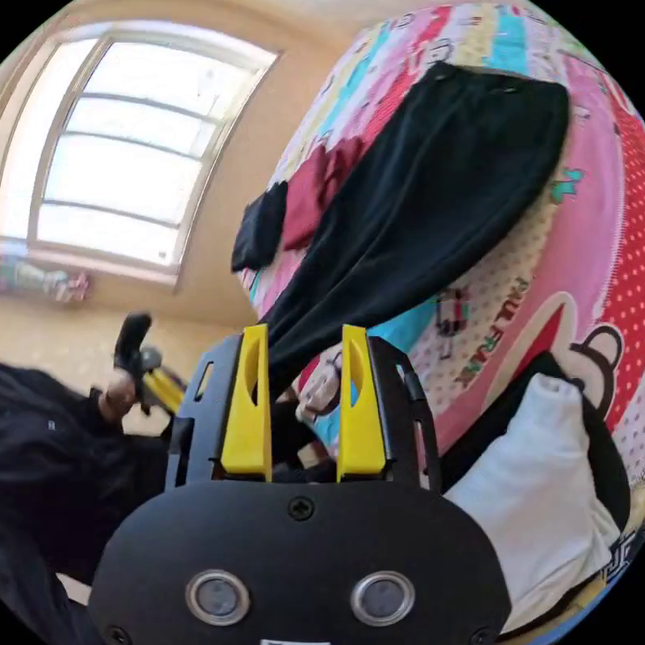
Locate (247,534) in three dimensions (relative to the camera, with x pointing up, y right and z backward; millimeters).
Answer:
(-47, -16, -35)

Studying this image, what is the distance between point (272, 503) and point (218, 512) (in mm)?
14

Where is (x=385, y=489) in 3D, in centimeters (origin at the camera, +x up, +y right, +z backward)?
(-4.1, 1.7, -4.6)

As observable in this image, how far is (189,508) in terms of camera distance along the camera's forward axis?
37 millimetres

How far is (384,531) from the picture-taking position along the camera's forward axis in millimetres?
37

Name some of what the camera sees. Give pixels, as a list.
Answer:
- bedspread (526, 253)

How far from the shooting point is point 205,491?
0.042 meters

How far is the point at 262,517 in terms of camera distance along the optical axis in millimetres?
39

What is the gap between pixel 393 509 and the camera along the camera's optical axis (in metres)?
0.042

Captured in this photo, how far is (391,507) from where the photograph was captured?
0.042 m

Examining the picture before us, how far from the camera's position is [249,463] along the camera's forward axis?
56mm

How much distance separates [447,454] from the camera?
241 mm
